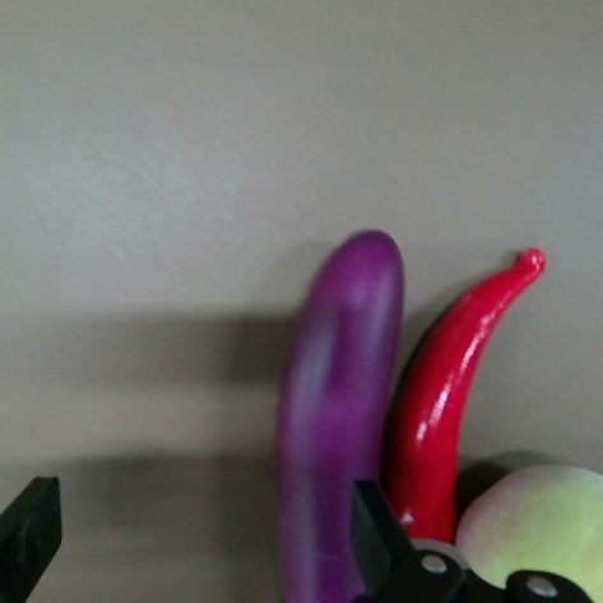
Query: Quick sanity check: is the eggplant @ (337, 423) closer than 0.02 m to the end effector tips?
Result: no
